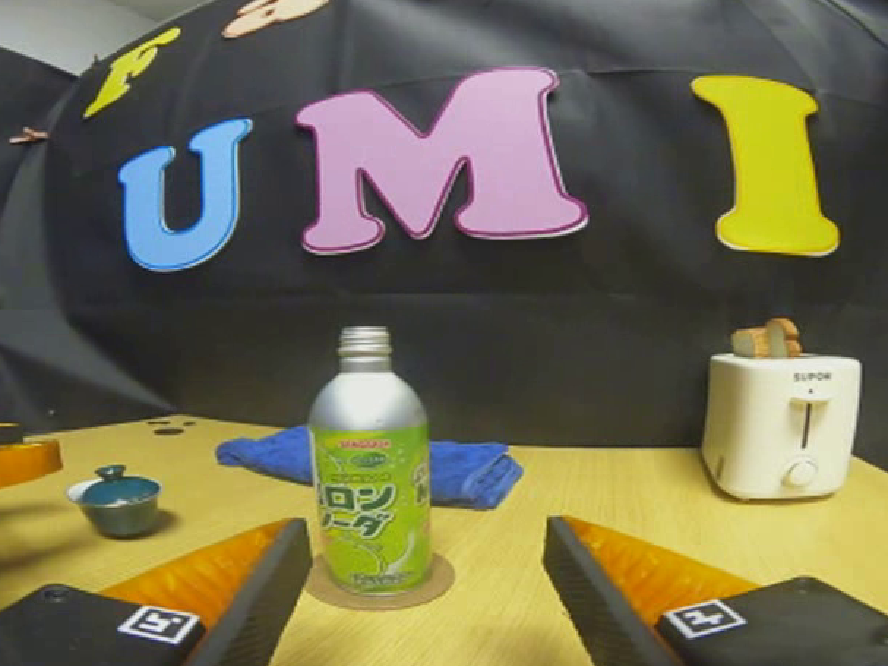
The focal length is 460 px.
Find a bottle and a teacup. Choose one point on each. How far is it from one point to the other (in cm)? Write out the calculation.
Bottle: at (370, 472), depth ≈ 24.6 cm
Teacup: at (117, 499), depth ≈ 30.0 cm
Offset in the image plane ≈ 22.6 cm
Depth offset = 30.0 - 24.6 = 5.4 cm
Straight-line distance = √(offset in the image plane² + depth offset²) = √(22.6² + 5.4²) = 23.2 cm
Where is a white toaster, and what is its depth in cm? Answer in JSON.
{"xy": [781, 420], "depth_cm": 32.6}
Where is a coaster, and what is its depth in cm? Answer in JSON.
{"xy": [385, 600], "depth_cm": 25.9}
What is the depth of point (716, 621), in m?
0.069
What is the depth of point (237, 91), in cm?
60.1
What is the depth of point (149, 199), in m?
0.667
